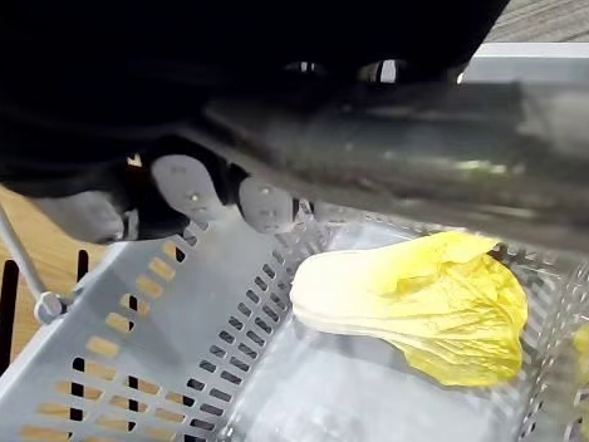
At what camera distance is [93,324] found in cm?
21.5

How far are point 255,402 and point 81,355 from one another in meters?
0.16

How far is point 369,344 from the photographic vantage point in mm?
318

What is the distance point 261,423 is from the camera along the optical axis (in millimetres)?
311

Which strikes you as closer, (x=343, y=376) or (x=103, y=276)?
(x=103, y=276)

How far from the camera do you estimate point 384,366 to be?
30.4 centimetres

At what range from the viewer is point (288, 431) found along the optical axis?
0.30 m

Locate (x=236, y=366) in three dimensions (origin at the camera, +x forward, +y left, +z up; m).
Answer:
(0.326, 0.051, -0.127)

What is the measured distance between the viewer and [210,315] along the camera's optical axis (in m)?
0.29

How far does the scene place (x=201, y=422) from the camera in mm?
302

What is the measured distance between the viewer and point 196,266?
269 millimetres

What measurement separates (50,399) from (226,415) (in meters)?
0.15

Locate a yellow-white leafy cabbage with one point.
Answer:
[425,304]

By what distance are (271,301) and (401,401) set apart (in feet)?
0.44

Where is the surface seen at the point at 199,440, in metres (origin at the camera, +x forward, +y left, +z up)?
(0.305, 0.079, -0.182)

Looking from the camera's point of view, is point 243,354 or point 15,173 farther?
point 243,354

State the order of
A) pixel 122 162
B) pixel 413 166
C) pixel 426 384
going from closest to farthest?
pixel 413 166 < pixel 122 162 < pixel 426 384

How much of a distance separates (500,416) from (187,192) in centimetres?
28.0
